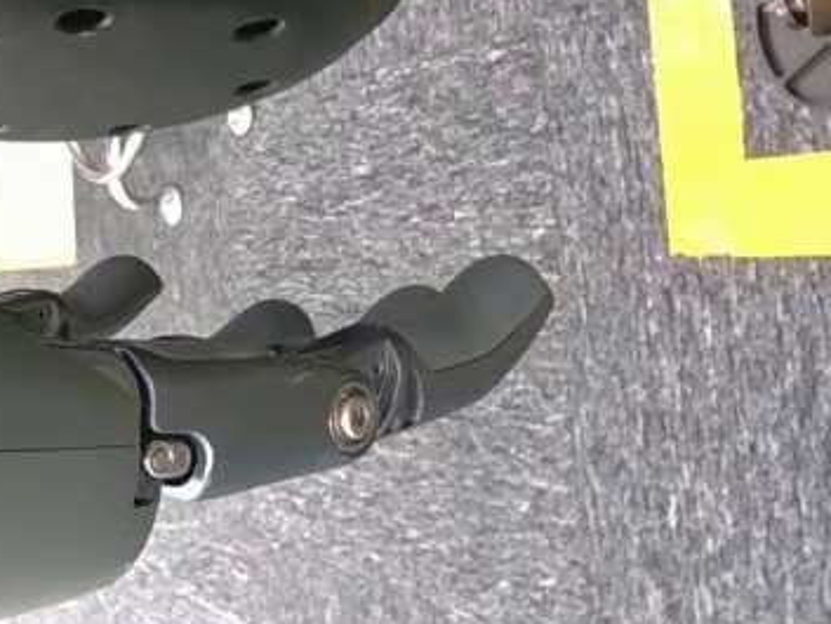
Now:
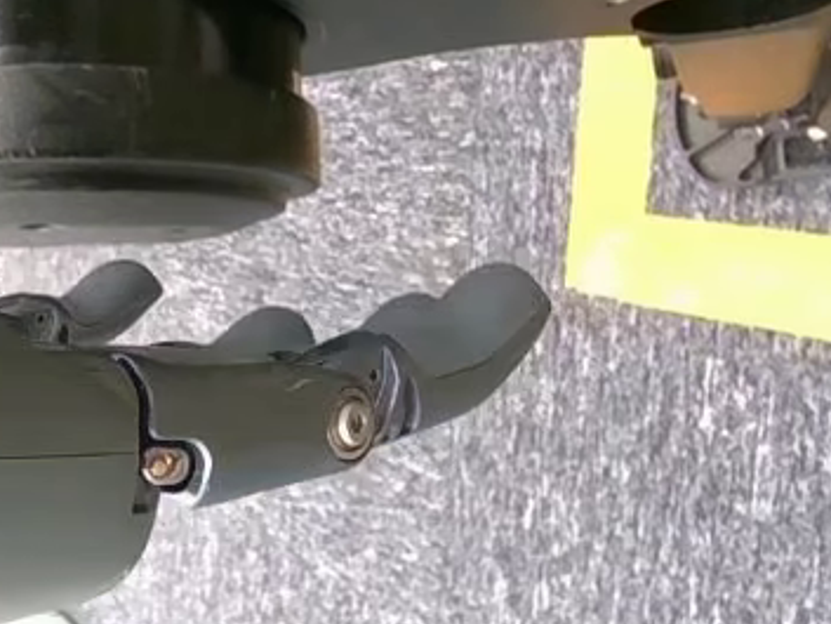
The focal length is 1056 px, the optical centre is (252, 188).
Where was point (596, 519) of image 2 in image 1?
[750, 503]
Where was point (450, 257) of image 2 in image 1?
[541, 250]
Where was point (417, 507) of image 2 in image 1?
[548, 526]
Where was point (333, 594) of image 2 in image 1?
out of view
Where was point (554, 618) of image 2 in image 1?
out of view
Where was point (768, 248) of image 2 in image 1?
out of view
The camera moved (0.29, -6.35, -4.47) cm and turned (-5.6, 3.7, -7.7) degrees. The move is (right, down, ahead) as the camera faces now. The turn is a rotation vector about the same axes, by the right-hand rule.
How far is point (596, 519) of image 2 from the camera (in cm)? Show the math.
In image 1: (750, 503)
Lens distortion: small
With the camera's turn undone = (750, 503) rotated by (5.6, -3.7, 7.7) degrees = (620, 443)
Shift in y = 443 - 519 = -76 px
Pixels from centre = 443 - 188 = 255 px
Depth = (focal length * move down - pixels from centre * move ahead) / shift = (1056 * (-6.35) - 255 * (-4.47)) / (-76) = (-6705.6 - (-1139.85)) / (-76) = -5565.75 / (-76) = 73.2 cm
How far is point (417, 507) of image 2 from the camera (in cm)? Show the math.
In image 1: (548, 526)
Lens distortion: small
With the camera's turn undone = (548, 526) rotated by (5.6, -3.7, 7.7) degrees = (430, 442)
Shift in y = 442 - 507 = -65 px
Pixels from centre = 442 - 188 = 254 px
Depth = (focal length * move down - pixels from centre * move ahead) / shift = (1056 * (-6.35) - 254 * (-4.47)) / (-65) = (-6705.6 - (-1135.38)) / (-65) = -5570.22 / (-65) = 85.7 cm
